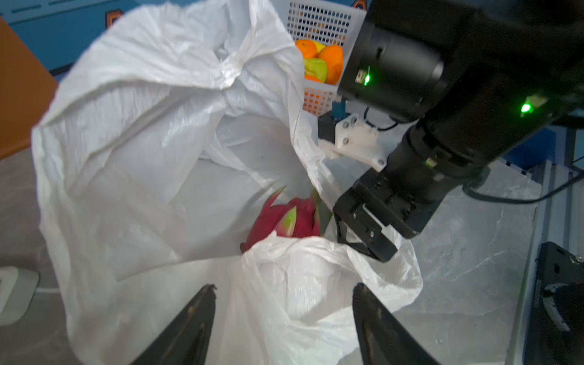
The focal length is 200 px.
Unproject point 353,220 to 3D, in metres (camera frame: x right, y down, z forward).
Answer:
(0.064, 0.037, 0.191)

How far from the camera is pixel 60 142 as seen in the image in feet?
0.342

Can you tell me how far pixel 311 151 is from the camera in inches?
8.49

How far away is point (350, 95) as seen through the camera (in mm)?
144

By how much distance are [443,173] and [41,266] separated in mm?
456

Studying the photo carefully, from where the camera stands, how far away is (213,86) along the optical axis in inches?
5.35

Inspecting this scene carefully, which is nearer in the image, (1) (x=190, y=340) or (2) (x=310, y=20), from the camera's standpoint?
(1) (x=190, y=340)

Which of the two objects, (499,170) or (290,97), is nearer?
(290,97)

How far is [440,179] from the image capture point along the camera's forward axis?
0.159 meters

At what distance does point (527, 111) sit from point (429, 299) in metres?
0.256

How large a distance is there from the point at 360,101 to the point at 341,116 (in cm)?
8.8

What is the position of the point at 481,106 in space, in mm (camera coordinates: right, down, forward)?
(117, -40, 122)

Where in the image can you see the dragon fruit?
(277, 217)

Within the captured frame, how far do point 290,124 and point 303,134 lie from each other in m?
0.018

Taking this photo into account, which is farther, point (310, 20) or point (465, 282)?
point (310, 20)

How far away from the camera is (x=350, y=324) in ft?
0.609

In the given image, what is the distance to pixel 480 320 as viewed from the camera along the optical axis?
0.268 metres

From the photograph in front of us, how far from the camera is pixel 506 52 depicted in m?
0.101
